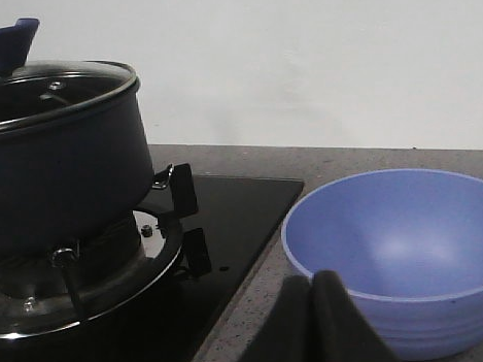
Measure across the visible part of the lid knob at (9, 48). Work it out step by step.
True size ≈ 3.4 cm
Endpoints: (9, 27), (9, 74)
Apparent size = 74 − 27 = 47 px
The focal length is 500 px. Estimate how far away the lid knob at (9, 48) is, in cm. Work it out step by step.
Depth = focal length × true size / apparent size = 500 × 3.4 / 47 = 36.2 cm
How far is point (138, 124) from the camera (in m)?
0.378
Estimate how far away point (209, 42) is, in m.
0.597
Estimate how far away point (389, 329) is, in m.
0.235
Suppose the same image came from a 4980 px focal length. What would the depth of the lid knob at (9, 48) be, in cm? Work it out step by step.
Depth = focal length × true size / apparent size = 4980 × 3.4 / 47 = 360.3 cm
